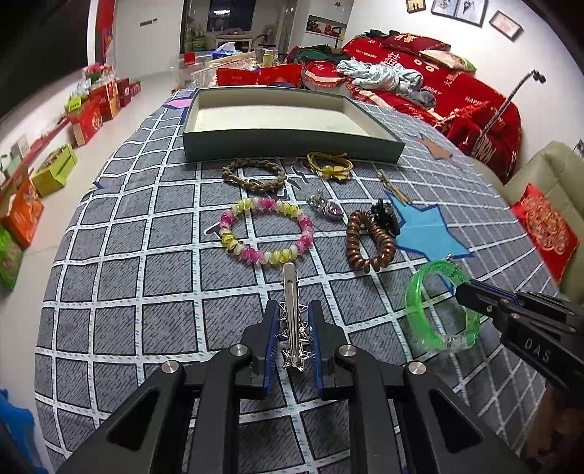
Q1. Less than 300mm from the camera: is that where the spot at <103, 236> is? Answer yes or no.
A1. yes

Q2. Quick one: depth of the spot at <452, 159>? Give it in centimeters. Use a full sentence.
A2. The estimated depth of the spot at <452, 159> from the camera is 40.8cm.

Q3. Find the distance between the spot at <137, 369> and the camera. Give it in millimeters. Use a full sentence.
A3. From the viewpoint of this photo, the spot at <137, 369> is 96mm away.

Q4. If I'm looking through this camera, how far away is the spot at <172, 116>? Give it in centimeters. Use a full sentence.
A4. The depth of the spot at <172, 116> is 29.0cm.

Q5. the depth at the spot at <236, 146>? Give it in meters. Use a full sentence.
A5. In this image, the depth of the spot at <236, 146> is roughly 0.217m.

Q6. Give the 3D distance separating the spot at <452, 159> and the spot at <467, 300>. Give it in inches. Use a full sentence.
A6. The spot at <467, 300> lies at a distance from the spot at <452, 159> of about 17.5in.

